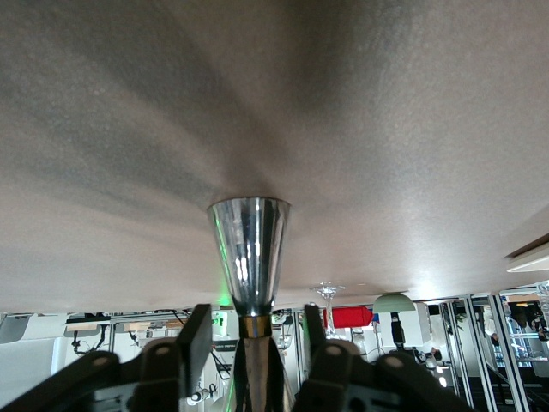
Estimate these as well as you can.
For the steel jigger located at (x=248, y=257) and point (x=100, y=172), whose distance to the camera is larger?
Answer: the steel jigger located at (x=248, y=257)
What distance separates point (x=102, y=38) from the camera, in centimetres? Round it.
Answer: 6 centimetres
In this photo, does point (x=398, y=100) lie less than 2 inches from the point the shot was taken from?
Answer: no
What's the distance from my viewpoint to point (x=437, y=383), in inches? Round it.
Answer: 4 inches
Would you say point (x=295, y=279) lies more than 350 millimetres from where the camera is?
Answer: yes
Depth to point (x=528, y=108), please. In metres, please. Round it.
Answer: 0.09 metres
